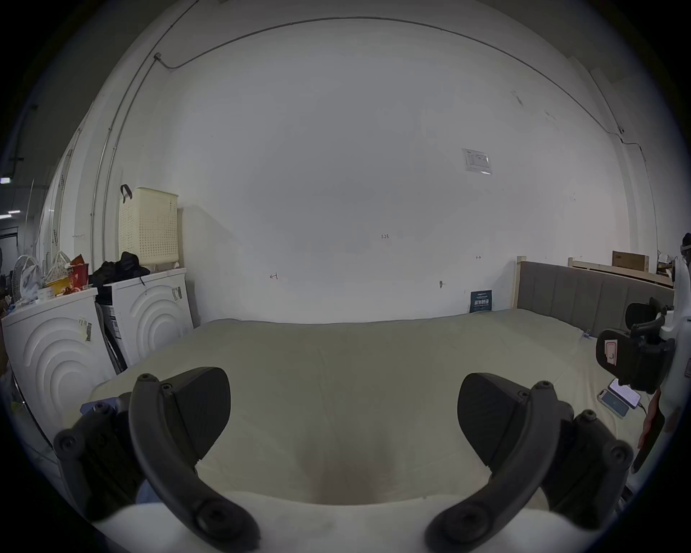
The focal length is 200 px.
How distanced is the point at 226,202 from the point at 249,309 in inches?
26.92

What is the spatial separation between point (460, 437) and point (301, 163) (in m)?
1.340

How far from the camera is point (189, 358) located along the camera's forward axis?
628 mm

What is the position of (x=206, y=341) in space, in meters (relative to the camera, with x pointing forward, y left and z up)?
(0.803, 0.676, -0.307)

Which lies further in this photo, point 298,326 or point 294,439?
point 298,326

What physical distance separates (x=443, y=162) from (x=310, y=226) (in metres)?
0.893

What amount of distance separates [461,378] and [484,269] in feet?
2.863

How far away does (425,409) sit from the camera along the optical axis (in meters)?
0.411

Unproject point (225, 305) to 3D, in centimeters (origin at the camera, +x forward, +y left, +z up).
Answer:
(115.7, 77.3, -17.7)

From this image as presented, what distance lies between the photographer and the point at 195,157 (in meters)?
1.023

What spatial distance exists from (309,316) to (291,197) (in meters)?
0.687

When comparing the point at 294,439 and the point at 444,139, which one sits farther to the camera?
the point at 444,139

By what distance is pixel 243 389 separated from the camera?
1.648 feet

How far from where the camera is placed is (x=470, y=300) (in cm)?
113.0

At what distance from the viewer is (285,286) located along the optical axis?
1133mm

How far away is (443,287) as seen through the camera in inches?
44.18

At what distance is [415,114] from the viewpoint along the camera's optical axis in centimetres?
98.0

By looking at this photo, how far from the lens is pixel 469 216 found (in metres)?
1.065

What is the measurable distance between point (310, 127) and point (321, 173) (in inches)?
12.92

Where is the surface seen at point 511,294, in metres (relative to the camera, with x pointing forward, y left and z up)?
(1.113, -1.146, -0.120)
